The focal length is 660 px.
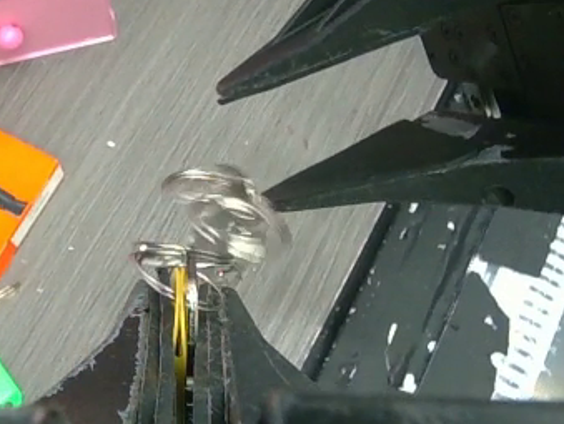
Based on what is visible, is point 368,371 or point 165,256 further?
point 368,371

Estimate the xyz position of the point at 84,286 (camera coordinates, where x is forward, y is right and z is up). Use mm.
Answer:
(419, -131, -49)

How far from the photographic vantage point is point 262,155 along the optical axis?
1.532 feet

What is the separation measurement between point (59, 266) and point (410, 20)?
1.020ft

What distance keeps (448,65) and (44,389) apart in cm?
30.7

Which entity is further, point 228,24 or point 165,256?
point 228,24

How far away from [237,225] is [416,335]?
31.1 cm

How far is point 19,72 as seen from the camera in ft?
1.50

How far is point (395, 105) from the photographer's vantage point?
495 millimetres

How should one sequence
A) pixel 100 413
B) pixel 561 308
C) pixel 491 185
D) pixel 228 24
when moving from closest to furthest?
pixel 100 413, pixel 491 185, pixel 561 308, pixel 228 24

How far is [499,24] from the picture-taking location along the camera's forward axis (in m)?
0.20

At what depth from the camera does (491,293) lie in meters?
0.46

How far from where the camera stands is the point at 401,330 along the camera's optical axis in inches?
17.44

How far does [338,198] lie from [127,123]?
273 mm

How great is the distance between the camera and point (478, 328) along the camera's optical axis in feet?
1.48

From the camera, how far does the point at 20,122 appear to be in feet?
1.47

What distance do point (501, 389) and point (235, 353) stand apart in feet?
1.26

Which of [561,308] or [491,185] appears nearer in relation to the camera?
[491,185]

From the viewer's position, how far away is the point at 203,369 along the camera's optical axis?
0.301 ft

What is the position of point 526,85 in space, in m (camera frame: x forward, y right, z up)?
(0.209, 0.074, 0.039)

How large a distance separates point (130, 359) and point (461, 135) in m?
0.16

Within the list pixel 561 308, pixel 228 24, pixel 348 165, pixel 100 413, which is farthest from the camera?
pixel 228 24

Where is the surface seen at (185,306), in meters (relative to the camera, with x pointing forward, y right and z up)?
(0.118, -0.018, -0.017)
